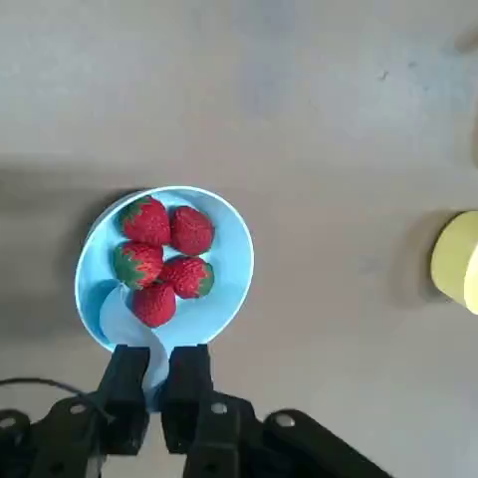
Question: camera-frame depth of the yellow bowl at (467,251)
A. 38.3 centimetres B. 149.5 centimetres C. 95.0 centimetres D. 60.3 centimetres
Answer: A

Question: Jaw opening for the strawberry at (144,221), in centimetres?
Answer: 2.9 centimetres.

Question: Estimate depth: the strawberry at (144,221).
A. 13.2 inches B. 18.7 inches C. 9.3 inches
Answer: C

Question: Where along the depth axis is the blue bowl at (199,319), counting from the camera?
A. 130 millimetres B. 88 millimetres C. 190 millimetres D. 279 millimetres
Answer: D

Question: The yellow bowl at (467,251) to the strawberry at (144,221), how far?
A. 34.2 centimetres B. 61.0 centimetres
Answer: A

